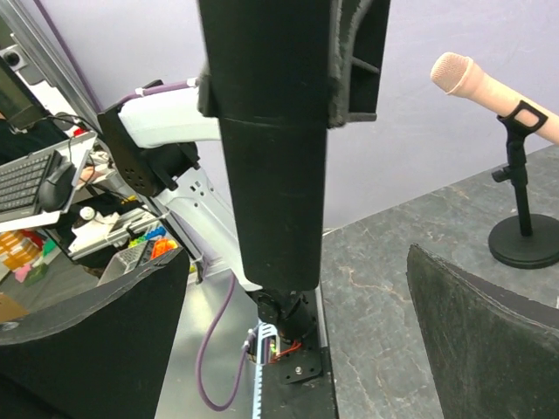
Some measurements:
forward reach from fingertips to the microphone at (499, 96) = 32.9 centimeters
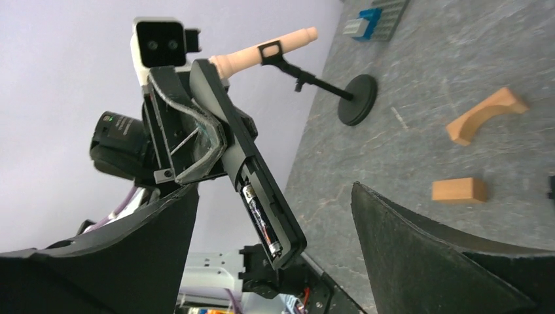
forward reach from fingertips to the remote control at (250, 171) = 1.2 centimeters
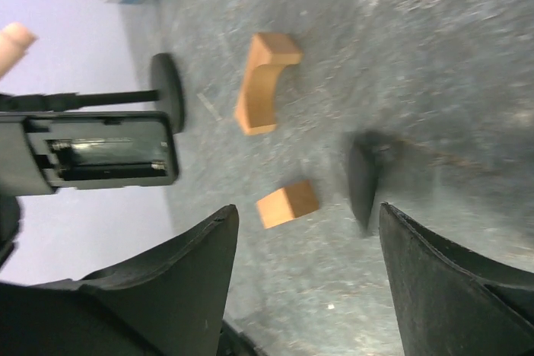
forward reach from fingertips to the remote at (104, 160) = 1.8 centimeters
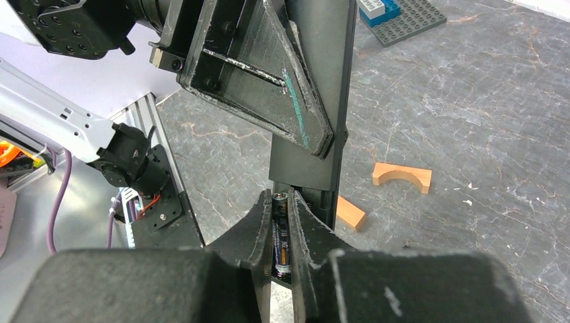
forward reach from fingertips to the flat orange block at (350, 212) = 11.7 centimeters
